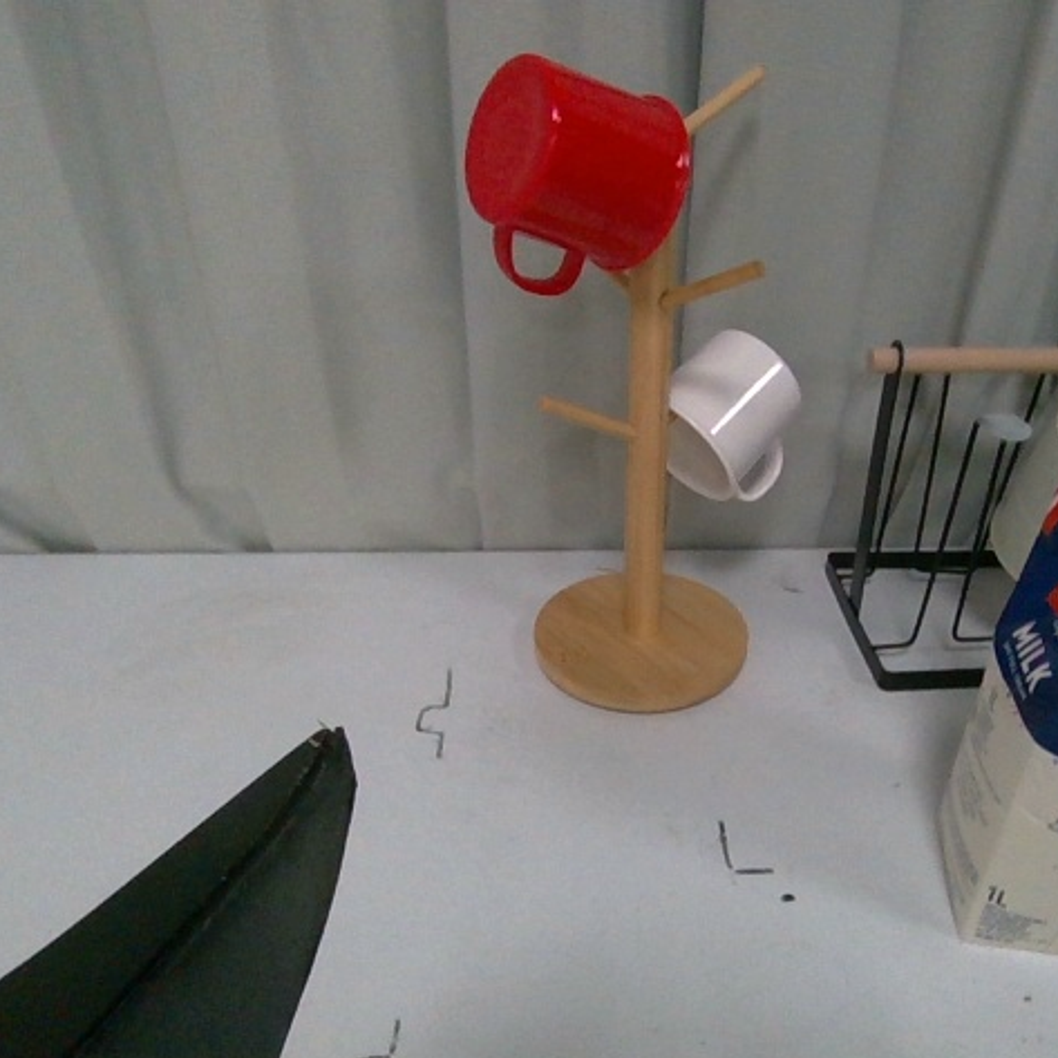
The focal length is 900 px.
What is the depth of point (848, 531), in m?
0.627
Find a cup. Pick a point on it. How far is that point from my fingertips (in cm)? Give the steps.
Where the fingertips would meet: at (700, 738), depth ≈ 10.2 cm
Cup: at (734, 392), depth ≈ 47.2 cm
Ahead = object depth − fingertip depth = 47.2 − 10.2 = 37.0 cm
Right of the fingertips ≈ 5.1 cm
Down from the fingertips ≈ -10.5 cm
Total distance = √(ahead² + right² + down²) = √(37.0² + 5.1² + (-10.5)²) = 38.8 cm
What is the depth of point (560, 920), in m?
0.378
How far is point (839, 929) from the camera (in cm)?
37.7
